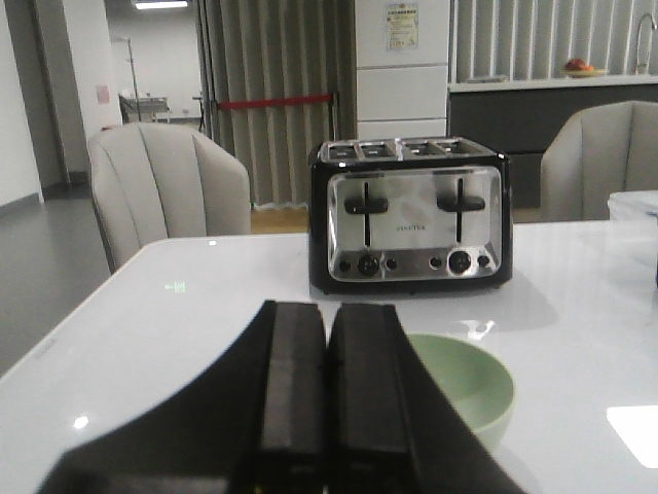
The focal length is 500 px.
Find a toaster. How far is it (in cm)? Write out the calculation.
Pixel: (409, 215)
Opposite edges: (310, 216), (510, 212)
Span in pixels = √((510 - 310)² + (216 - 212)²) = 200 px
Actual span ≈ 24.9 cm
Distance from the camera = focal length · actual span / span in pixels = 500 · 24.9 / 200 = 62.2 cm
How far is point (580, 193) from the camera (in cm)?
167.0
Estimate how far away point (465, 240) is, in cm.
63.6
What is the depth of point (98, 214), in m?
1.488
